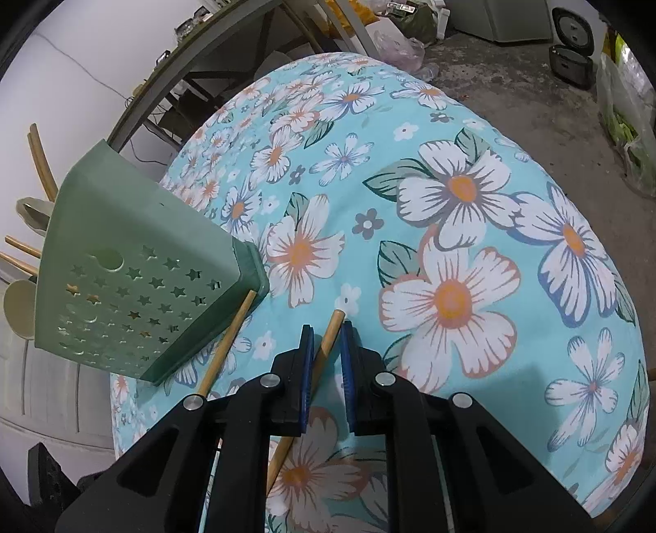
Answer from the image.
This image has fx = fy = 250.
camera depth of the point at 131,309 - 12.4 cm
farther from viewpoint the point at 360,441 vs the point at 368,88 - The point at 368,88
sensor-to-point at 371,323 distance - 11.4 cm
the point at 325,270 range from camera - 14.1 cm
